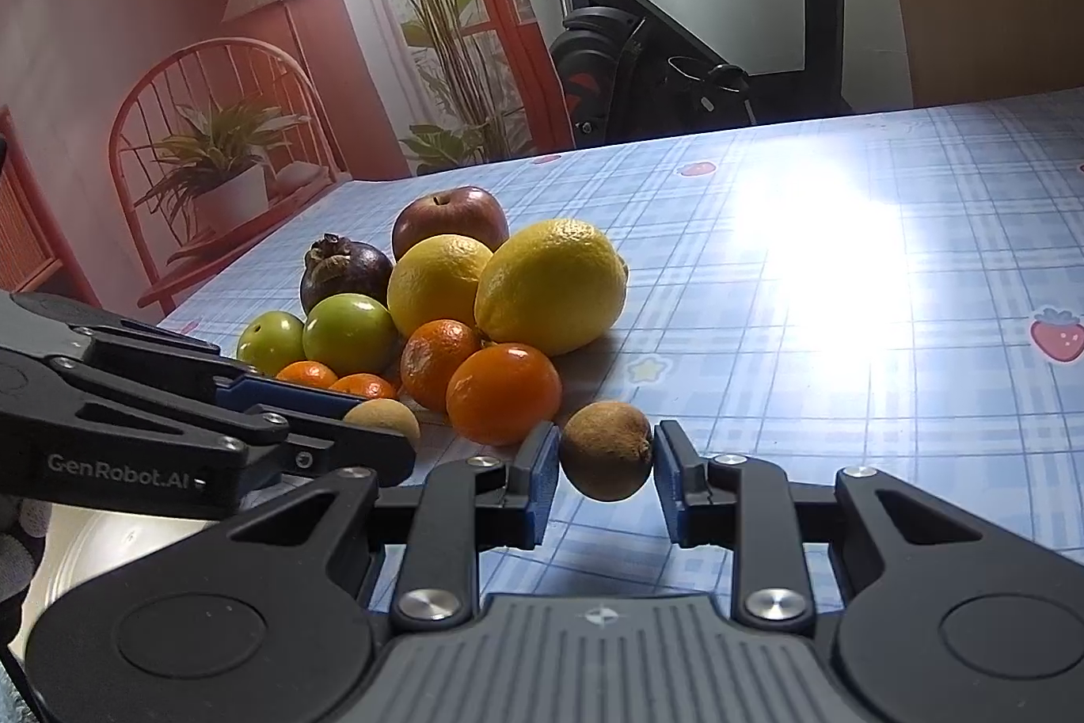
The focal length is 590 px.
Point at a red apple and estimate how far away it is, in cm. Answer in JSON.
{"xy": [467, 211], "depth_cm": 30.9}
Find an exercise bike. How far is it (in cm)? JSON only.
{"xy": [638, 75], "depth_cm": 117.8}
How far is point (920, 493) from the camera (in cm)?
7.8
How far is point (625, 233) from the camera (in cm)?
34.5
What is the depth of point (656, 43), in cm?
111.5
